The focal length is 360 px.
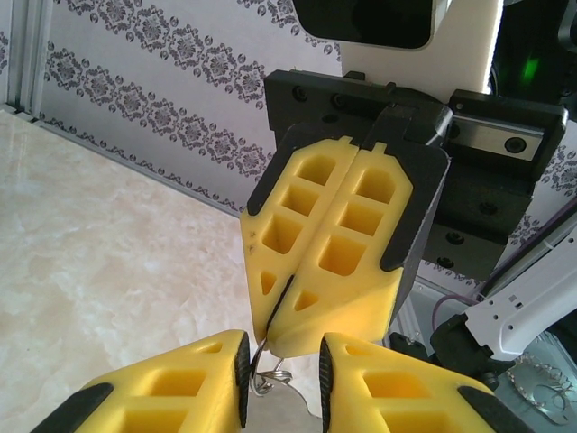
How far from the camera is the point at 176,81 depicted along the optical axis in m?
0.614

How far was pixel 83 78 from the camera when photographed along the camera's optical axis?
621mm

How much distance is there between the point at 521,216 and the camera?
12.1 centimetres

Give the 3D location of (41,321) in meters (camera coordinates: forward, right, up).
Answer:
(0.353, -0.242, -0.103)

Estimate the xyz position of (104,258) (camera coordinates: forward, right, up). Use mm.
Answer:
(446, -226, -49)

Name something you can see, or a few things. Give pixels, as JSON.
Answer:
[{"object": "keyring", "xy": [269, 373]}]

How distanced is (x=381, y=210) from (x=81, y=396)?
8.0cm

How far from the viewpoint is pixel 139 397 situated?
0.061 meters

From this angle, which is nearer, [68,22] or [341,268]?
[341,268]

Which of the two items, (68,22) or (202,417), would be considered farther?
(68,22)

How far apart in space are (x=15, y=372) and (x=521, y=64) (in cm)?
44.0

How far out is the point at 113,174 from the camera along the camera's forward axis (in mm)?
575

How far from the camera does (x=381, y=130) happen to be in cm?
11.0

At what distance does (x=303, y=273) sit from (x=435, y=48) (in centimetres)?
8.4

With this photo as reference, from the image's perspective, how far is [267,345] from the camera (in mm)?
97

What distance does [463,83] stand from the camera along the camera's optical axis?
0.119 metres

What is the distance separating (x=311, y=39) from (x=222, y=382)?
23.35 inches
